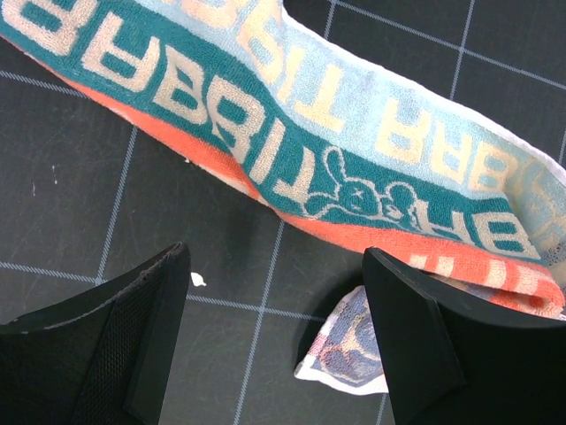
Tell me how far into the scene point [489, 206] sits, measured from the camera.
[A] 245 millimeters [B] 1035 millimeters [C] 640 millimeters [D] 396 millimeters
A
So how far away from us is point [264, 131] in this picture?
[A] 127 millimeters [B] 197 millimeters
B
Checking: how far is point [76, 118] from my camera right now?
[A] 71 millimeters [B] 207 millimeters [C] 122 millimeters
B
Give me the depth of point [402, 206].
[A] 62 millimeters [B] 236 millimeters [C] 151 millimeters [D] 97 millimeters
B
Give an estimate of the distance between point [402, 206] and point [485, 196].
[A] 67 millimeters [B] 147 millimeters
A
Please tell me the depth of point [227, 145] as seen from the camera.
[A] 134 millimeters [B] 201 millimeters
B
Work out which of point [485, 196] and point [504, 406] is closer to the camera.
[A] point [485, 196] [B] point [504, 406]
B
